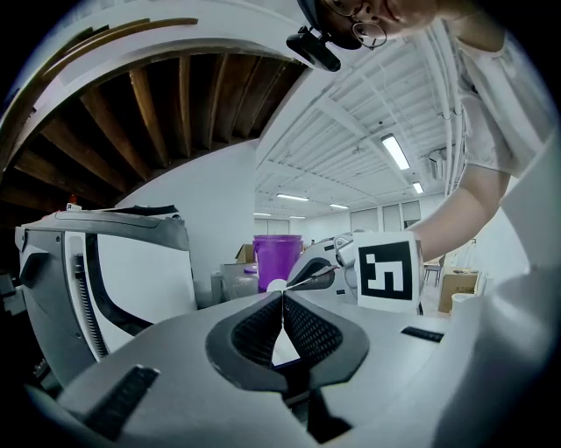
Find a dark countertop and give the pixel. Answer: No dark countertop in view, so I can't say.
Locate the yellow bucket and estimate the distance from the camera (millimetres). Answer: This photo doesn't show any yellow bucket.
